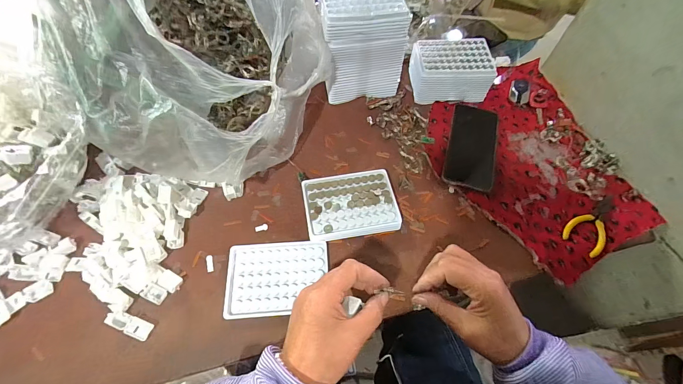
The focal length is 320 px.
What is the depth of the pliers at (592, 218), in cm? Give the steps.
Edge pixels: (562, 239), (612, 197)
Actual size across the view: about 9.5 cm
Size in pixels = sqrt((612 - 562)^2 + (239 - 197)^2) = 65 px
Distance = focal length * actual size / size in pixels = 320 * 9.5 / 65 = 46.8 cm
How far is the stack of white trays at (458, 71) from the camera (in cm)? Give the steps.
Edge pixels: (408, 71), (496, 71)
Actual size across the view: about 16.0 cm
Size in pixels = 496 - 408 = 88 px
Distance = focal length * actual size / size in pixels = 320 * 16.0 / 88 = 58.2 cm
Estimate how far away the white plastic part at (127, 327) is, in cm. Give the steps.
Edge pixels: (106, 314), (150, 334)
Actual size across the view: about 5.6 cm
Size in pixels = sqrt((150 - 106)^2 + (334 - 314)^2) = 48 px
Distance = focal length * actual size / size in pixels = 320 * 5.6 / 48 = 37.3 cm
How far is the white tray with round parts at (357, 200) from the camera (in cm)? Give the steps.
Edge pixels: (305, 212), (395, 199)
Actual size across the view: about 13.4 cm
Size in pixels = sqrt((395 - 305)^2 + (212 - 199)^2) = 91 px
Distance = focal length * actual size / size in pixels = 320 * 13.4 / 91 = 47.1 cm
